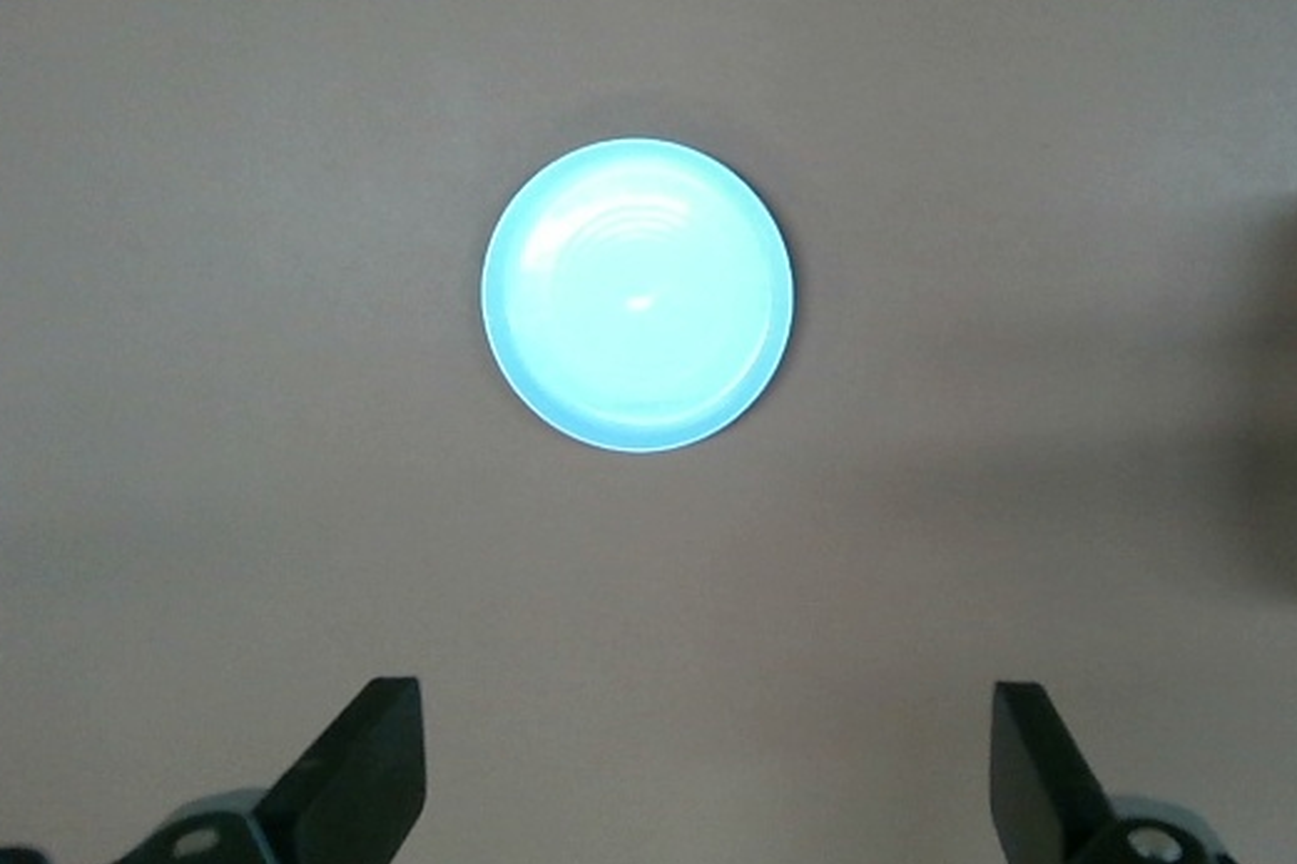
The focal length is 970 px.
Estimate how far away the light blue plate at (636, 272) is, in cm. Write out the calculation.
True span ≈ 18.7 cm
Edges: (527, 184), (748, 406)
Apparent span = √((748 - 527)² + (406 - 184)²) = 313 px
Distance = focal length × true span / apparent span = 970 × 18.7 / 313 = 58.0 cm
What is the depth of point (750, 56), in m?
0.57
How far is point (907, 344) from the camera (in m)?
0.59
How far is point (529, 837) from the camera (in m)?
0.63
